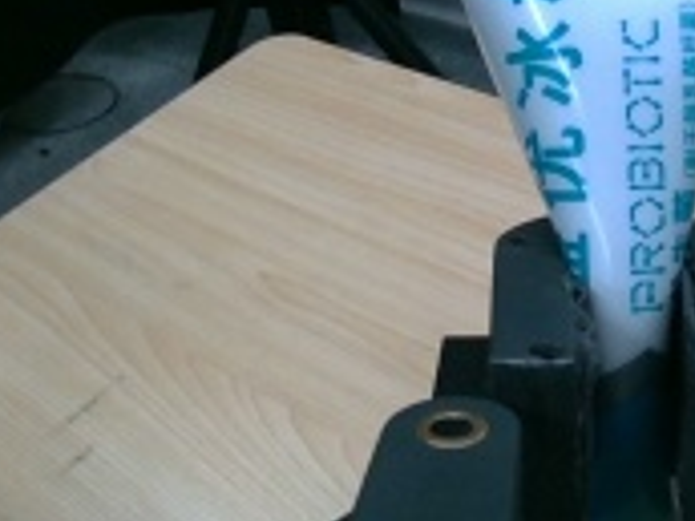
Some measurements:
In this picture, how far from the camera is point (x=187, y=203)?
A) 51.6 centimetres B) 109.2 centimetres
A) 51.6 centimetres
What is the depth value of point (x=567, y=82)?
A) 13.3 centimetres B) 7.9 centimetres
B) 7.9 centimetres
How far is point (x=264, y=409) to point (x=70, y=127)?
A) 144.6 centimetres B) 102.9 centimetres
A) 144.6 centimetres
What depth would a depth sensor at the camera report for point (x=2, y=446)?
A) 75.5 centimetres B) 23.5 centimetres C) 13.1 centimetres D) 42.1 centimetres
D) 42.1 centimetres
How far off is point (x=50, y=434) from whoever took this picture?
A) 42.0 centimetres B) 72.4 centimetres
A) 42.0 centimetres
